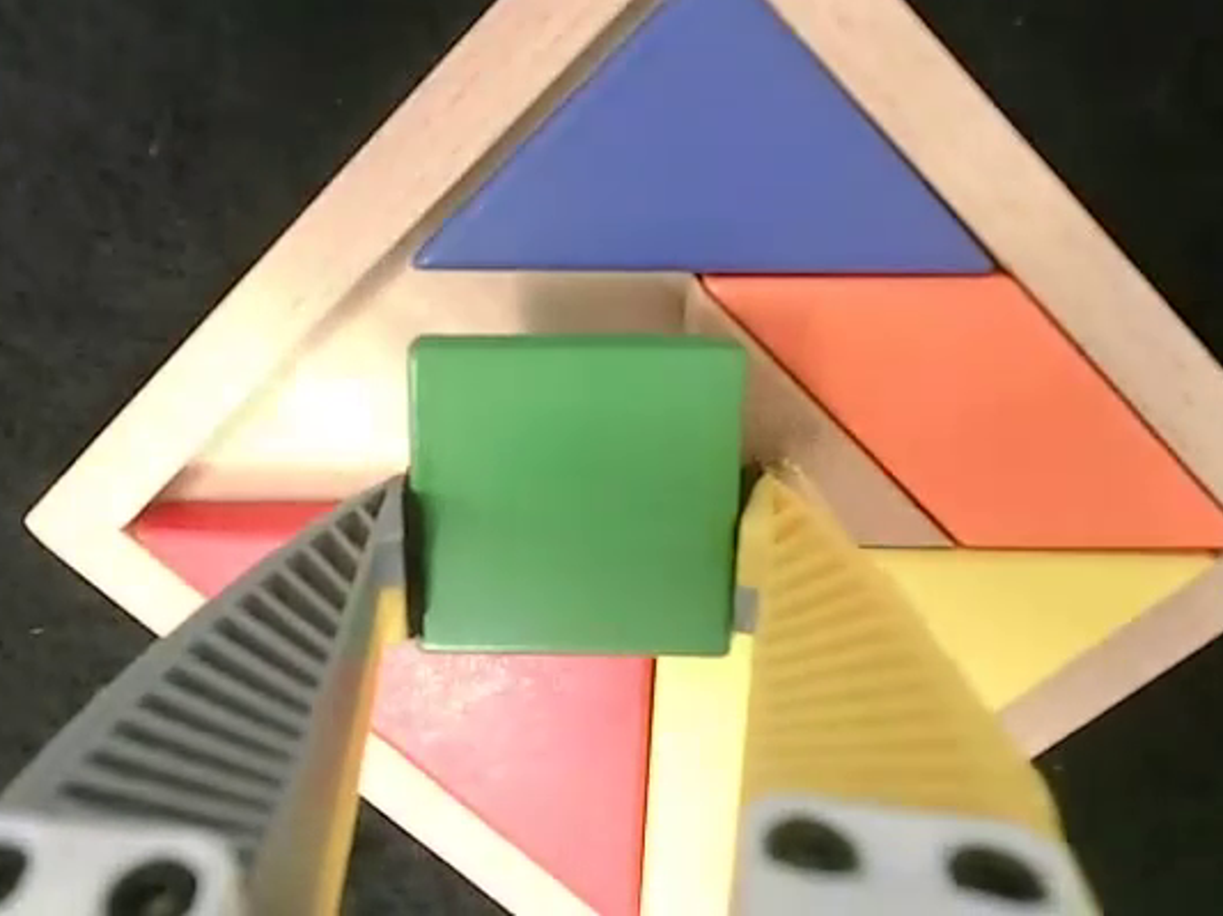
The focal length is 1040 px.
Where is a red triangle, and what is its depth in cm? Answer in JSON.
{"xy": [533, 742], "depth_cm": 14.5}
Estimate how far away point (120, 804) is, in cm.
7.9
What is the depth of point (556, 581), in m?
0.12
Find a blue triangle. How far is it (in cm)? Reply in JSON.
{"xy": [712, 152], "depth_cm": 11.3}
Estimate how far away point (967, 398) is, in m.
0.12
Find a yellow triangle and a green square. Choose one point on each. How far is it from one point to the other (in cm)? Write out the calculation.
Yellow triangle: at (1013, 611), depth: about 13.2 cm
Green square: at (574, 462), depth: about 11.3 cm
Offset across the image: about 6.0 cm
Depth offset = 13.2 - 11.3 = 1.9 cm
Distance = sqrt(offset across the image^2 + depth offset^2) = sqrt(6.0^2 + 1.9^2) = 6.3 cm
